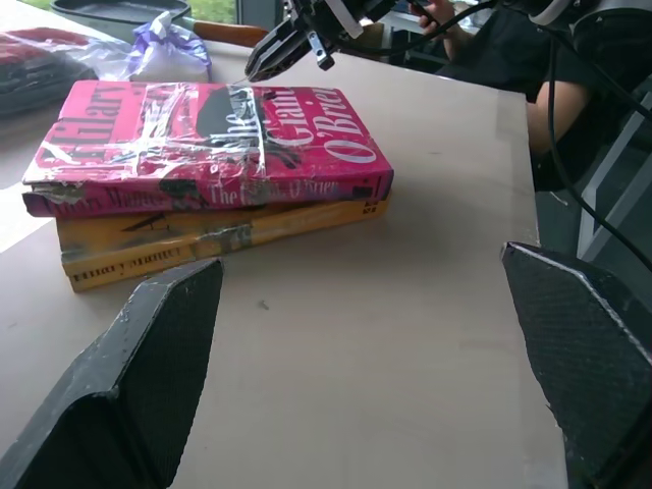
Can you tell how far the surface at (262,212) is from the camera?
26.5 cm
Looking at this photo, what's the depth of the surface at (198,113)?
30.1 cm
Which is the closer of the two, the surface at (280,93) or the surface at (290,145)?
the surface at (290,145)
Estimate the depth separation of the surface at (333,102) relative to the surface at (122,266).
11.3 cm
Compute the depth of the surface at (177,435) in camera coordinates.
7.3 cm
